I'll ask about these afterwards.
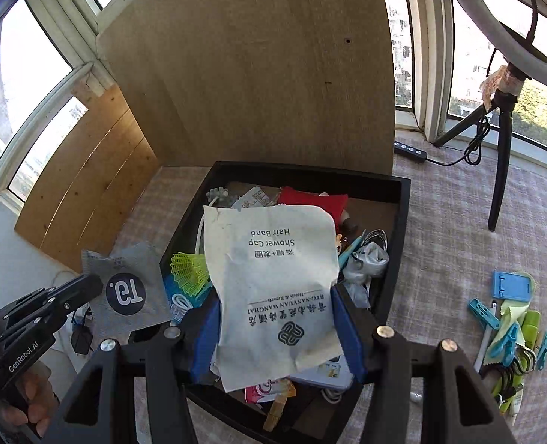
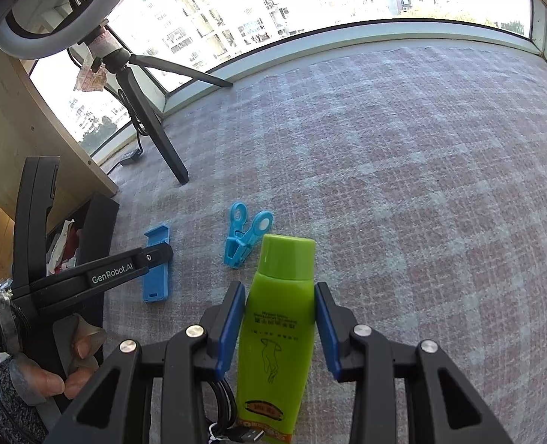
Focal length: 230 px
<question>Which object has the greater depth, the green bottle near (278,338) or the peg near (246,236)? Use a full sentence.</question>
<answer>In terms of distance to the camera, between the green bottle near (278,338) and the peg near (246,236) the larger belongs to the peg.</answer>
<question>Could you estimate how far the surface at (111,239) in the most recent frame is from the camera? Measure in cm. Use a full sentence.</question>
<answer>From where the picture was taken, the surface at (111,239) in the most recent frame is about 27.4 centimetres away.</answer>
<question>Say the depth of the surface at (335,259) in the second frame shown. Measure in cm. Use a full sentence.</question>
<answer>From where the picture was taken, the surface at (335,259) in the second frame shown is about 15.3 centimetres away.</answer>
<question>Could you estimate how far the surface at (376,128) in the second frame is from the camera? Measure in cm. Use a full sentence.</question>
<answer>Relative to the camera, the surface at (376,128) in the second frame sits at a depth of 18.4 centimetres.</answer>
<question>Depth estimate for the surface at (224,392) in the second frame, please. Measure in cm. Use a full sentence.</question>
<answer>The camera is separated from the surface at (224,392) in the second frame by 12.6 centimetres.</answer>
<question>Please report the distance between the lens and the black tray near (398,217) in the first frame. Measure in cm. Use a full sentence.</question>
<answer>Along the camera's viewing axis, the black tray near (398,217) in the first frame is 23.5 centimetres out.</answer>
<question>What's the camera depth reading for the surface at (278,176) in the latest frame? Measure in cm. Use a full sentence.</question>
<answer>The surface at (278,176) in the latest frame appears at a camera distance of 20.1 centimetres.</answer>
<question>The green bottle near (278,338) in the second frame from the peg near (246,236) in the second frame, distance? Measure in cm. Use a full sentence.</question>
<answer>The distance from the green bottle near (278,338) in the second frame to the peg near (246,236) in the second frame is 8.7 centimetres.</answer>
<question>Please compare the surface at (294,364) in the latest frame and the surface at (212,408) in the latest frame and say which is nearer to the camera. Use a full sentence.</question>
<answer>Of the surface at (212,408) in the latest frame and the surface at (294,364) in the latest frame, the one nearer the lens is the surface at (294,364) in the latest frame.</answer>
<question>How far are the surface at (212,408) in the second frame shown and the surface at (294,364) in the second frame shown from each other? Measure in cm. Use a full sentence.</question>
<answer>Between the surface at (212,408) in the second frame shown and the surface at (294,364) in the second frame shown, the distance is 10.6 centimetres.</answer>
